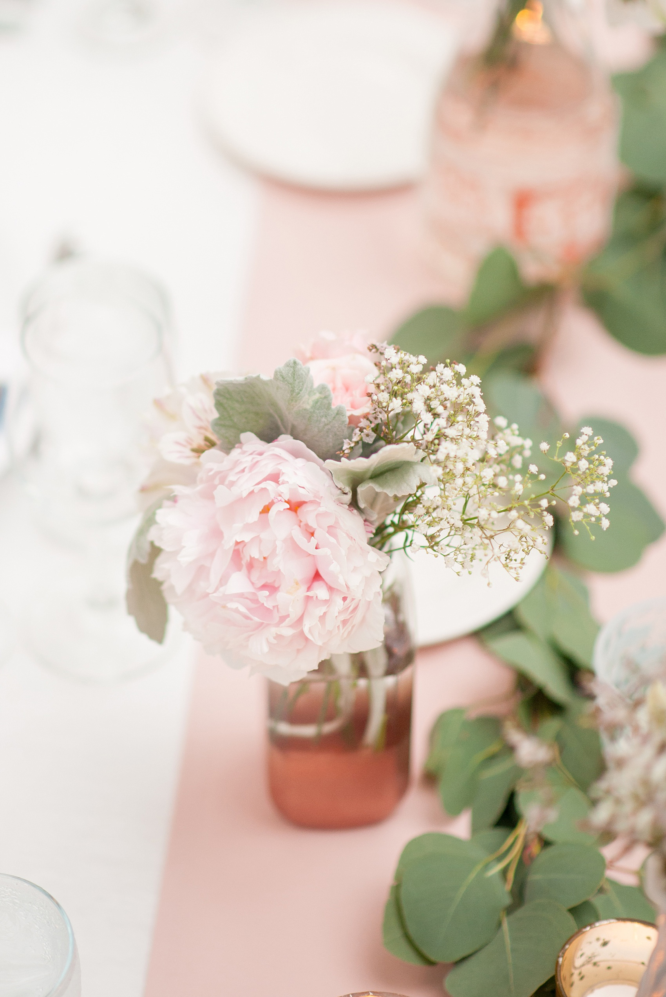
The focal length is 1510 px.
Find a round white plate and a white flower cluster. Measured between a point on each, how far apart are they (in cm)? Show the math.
Round white plate: pixel (465, 596), depth ≈ 70.8 cm
White flower cluster: pixel (472, 466), depth ≈ 50.3 cm
Gap in the image plane ≈ 5.9 cm
Depth gap = 70.8 − 50.3 = 20.5 cm
Total distance = √(gap in the image plane² + depth gap²) = √(5.9² + 20.5²) = 21.3 cm
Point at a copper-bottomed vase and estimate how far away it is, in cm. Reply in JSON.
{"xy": [346, 728], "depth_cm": 59.5}
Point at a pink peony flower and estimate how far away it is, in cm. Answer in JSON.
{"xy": [269, 560], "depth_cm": 48.6}
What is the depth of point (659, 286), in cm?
88.3
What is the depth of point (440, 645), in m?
0.711
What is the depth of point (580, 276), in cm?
89.1
